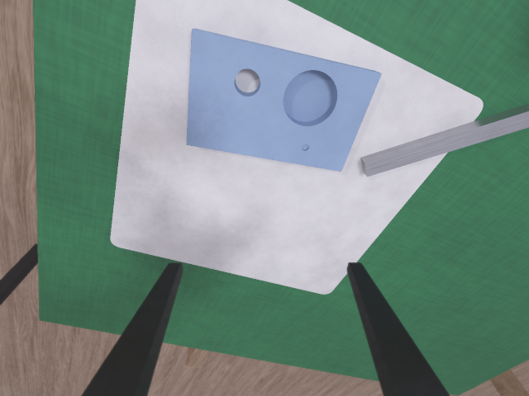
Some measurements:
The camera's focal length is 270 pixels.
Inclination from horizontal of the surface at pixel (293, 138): 0°
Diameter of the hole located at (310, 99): 2in
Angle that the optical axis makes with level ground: 56°
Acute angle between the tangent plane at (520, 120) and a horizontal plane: 0°
